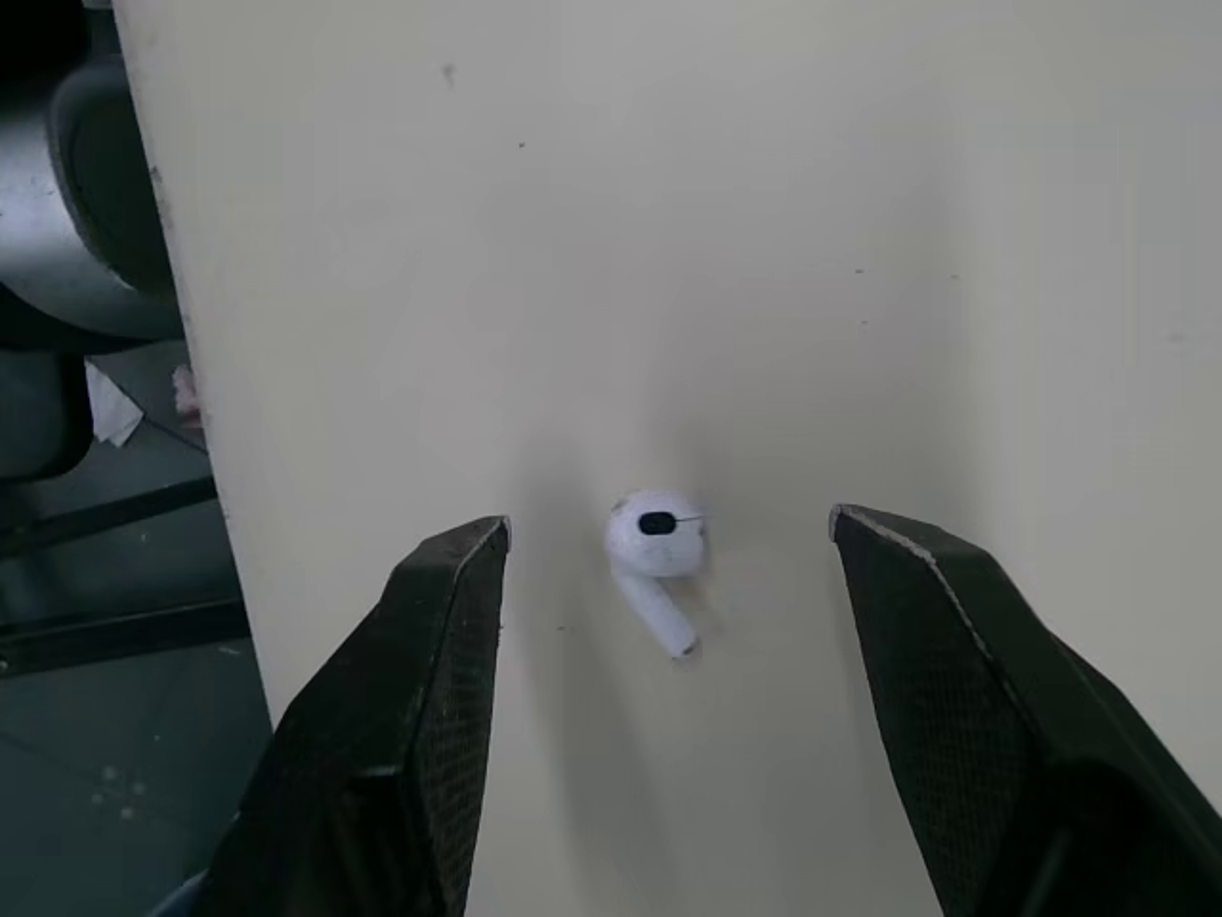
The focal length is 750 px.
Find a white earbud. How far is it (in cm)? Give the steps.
Location: (655, 530)
Opposite edges: (654, 491), (654, 635)
Size in pixels = 635 - 491 = 144 px
Real size ≈ 2.3 cm
Depth = focal length * real size / size in pixels = 750 * 2.3 / 144 = 12.0 cm
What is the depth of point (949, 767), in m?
0.070
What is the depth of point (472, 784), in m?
0.078
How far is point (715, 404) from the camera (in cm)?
11.9
